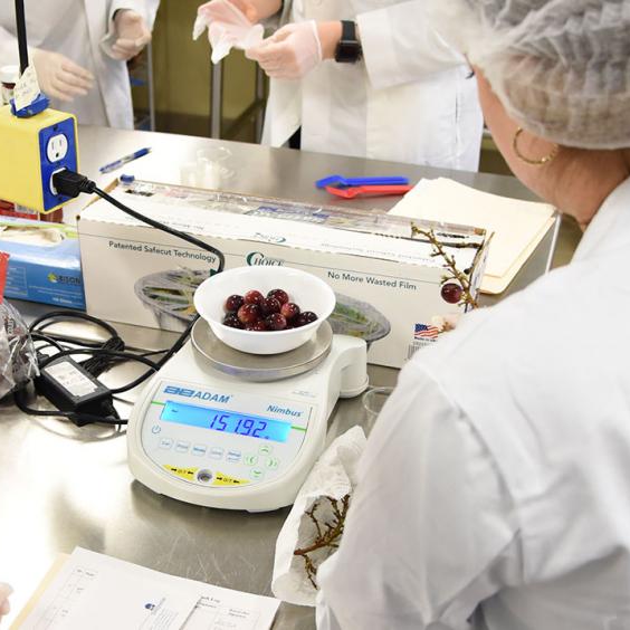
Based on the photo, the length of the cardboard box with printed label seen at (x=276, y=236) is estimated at 0.49 meters.
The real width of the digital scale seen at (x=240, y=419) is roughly 0.22 meters.
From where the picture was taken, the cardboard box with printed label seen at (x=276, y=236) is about 1.62 meters away.
